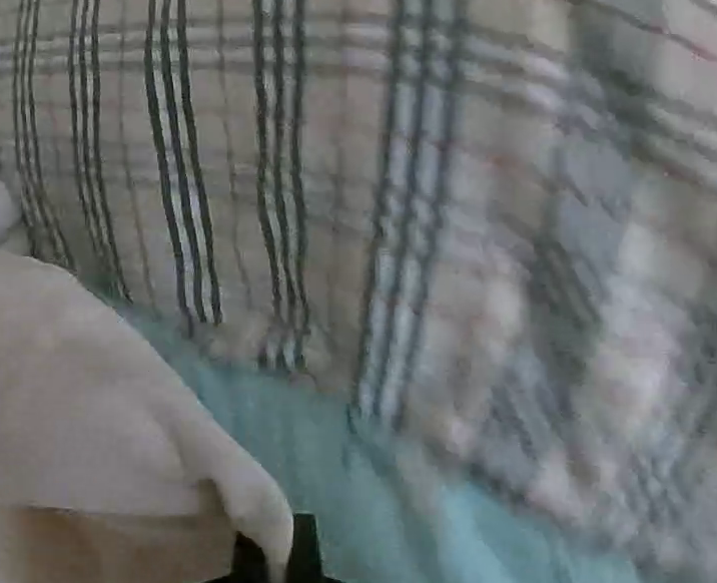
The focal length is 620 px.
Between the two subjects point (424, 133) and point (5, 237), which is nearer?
point (424, 133)

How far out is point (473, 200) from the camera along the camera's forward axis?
0.854 feet

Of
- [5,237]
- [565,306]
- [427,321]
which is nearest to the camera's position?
[565,306]

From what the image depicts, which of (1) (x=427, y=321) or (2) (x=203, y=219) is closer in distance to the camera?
(1) (x=427, y=321)

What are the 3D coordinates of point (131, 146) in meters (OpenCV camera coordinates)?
(-0.142, -0.096, 0.373)

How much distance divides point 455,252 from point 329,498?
0.444 feet

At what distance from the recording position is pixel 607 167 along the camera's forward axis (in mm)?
224

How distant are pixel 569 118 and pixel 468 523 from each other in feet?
0.600

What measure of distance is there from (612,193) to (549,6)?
7.6 centimetres

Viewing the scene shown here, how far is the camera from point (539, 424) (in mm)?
278

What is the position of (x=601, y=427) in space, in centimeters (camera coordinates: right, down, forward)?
(11.1, 5.7, 26.1)

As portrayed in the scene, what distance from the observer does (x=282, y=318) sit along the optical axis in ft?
1.206

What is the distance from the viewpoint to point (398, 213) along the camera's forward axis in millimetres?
283

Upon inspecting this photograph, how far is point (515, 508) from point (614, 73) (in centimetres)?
19.5

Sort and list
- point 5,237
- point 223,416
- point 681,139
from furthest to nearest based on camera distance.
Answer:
point 5,237 → point 223,416 → point 681,139

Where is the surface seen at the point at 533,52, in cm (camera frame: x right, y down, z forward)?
(7.0, -9.4, 22.4)

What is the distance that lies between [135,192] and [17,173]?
6.29 inches

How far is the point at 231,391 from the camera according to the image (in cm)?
36.1

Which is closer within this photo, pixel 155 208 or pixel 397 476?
pixel 397 476

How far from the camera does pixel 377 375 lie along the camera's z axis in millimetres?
322

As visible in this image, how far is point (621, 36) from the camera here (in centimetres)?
20.5

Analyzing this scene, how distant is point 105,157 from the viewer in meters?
0.390

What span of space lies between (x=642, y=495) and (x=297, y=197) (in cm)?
22.4
